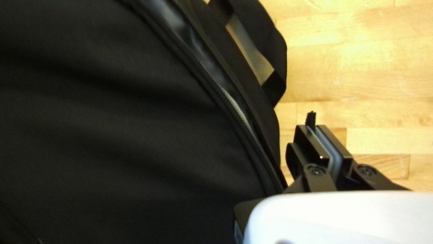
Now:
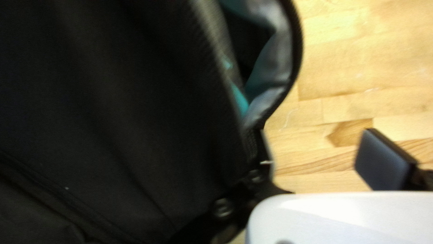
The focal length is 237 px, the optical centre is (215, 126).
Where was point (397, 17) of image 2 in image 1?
[380, 26]
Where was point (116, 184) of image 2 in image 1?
[64, 171]
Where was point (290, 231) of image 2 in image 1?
on the gripper
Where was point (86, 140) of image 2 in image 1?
[35, 123]
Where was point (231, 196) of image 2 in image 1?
on the gripper
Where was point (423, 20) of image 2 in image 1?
[407, 32]
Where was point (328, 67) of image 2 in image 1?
[305, 71]
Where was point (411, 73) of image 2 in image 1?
[389, 85]
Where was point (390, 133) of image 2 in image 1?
[363, 145]
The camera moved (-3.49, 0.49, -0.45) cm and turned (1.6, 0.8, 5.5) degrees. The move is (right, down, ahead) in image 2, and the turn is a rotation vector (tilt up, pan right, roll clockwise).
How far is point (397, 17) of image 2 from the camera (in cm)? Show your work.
Same point in image 1: (380, 26)
Lens distortion: small
Without the rotation = (380, 26) rotated by (-1.6, -0.8, -5.5) degrees = (363, 20)
Disparity in x = 363 - 397 = -34 px
Pixels from centre = 363 - 215 = 148 px
Depth = (focal length × move right - pixels from centre × move ahead) / disparity = (237 × (-3.49) - 148 × (-0.45)) / (-34) = (-827.13 - (-66.6)) / (-34) = -760.53 / (-34) = 22.4 cm
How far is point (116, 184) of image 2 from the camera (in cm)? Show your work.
Same point in image 1: (64, 171)
Lens distortion: small
Without the rotation = (64, 171) rotated by (-1.6, -0.8, -5.5) degrees = (64, 193)
Disparity in x = 64 - 116 = -52 px
Pixels from centre = 64 - 215 = -151 px
Depth = (focal length × move right - pixels from centre × move ahead) / disparity = (237 × (-3.49) - (-151) × (-0.45)) / (-52) = (-827.13 - 67.95) / (-52) = -895.08 / (-52) = 17.2 cm
